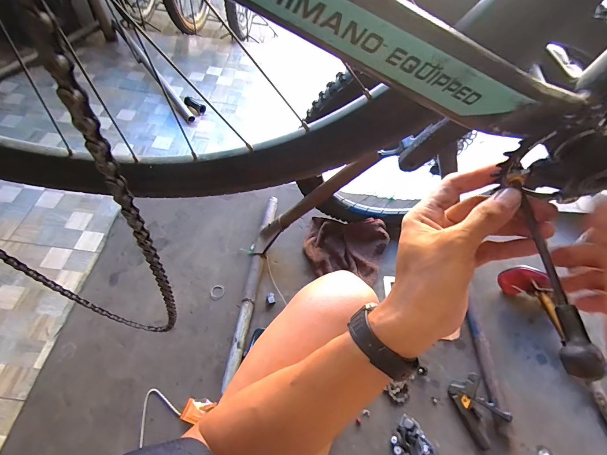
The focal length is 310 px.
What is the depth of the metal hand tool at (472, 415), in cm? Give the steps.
Opposite edges: (447, 391), (489, 443)
Physical size across the view ≈ 17.3 cm
Apparent size = √((489 - 447)² + (443 - 391)²) = 67 px
Depth = focal length · physical size / apparent size = 310 · 17.3 / 67 = 80.0 cm
